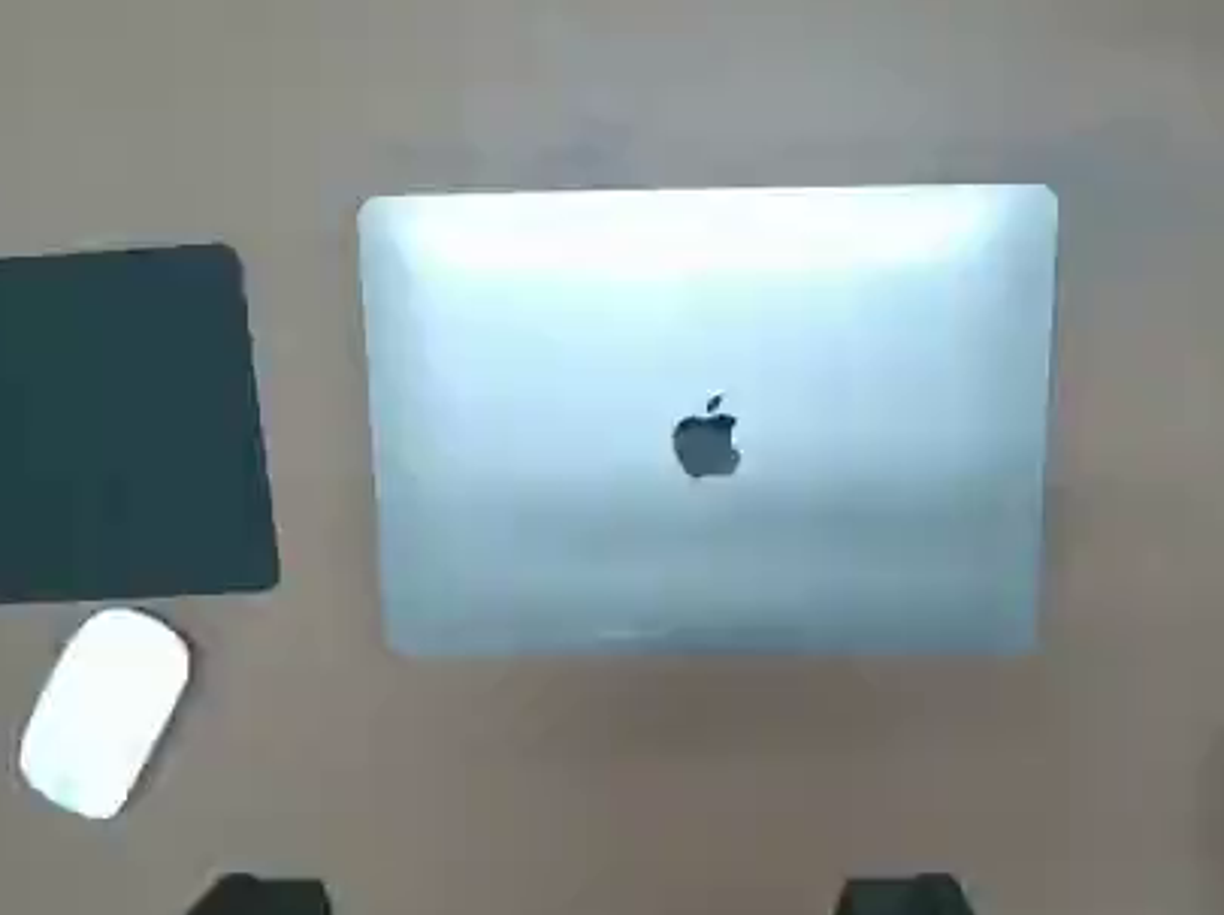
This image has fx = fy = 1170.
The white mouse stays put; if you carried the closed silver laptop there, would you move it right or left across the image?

left

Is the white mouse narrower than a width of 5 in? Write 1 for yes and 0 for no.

1

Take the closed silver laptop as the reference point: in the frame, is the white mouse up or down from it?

down

